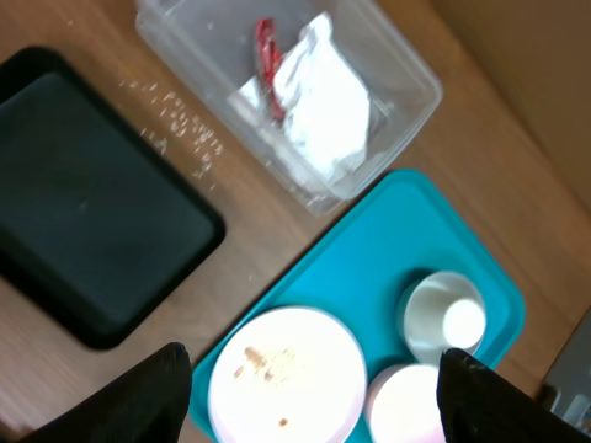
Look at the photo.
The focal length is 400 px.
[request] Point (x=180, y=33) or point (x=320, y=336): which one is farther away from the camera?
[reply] point (x=320, y=336)
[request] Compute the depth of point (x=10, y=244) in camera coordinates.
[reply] 41.6cm
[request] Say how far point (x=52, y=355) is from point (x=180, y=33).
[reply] 35.0cm
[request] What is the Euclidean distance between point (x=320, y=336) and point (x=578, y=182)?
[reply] 47.4cm
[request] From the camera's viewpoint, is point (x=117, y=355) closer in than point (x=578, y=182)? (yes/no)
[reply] yes
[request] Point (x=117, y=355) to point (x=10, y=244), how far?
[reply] 15.6cm
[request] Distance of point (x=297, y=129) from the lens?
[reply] 46.0cm
